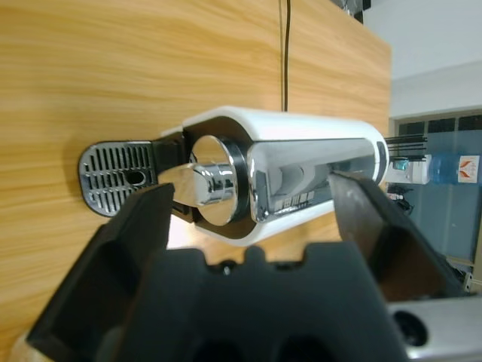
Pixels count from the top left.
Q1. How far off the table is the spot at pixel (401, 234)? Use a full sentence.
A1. Measured up from the table, the spot at pixel (401, 234) is at 287 millimeters.

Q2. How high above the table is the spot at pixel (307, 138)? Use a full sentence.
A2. The spot at pixel (307, 138) is 210 millimeters above the table.

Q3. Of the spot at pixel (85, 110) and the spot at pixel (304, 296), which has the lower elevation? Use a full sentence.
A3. Of the spot at pixel (85, 110) and the spot at pixel (304, 296), the spot at pixel (85, 110) is lower.

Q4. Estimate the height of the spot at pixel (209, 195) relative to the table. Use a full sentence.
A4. Measured up from the table, the spot at pixel (209, 195) is at 185 millimeters.

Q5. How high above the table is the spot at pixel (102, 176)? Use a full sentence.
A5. Measured up from the table, the spot at pixel (102, 176) is at 25 millimeters.

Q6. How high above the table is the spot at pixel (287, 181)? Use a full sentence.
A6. The spot at pixel (287, 181) is 210 millimeters above the table.

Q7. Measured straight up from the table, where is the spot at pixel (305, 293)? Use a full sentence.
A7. Measured up from the table, the spot at pixel (305, 293) is at 283 millimeters.

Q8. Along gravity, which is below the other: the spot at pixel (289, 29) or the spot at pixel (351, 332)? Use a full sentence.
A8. Of the spot at pixel (289, 29) and the spot at pixel (351, 332), the spot at pixel (289, 29) is lower.

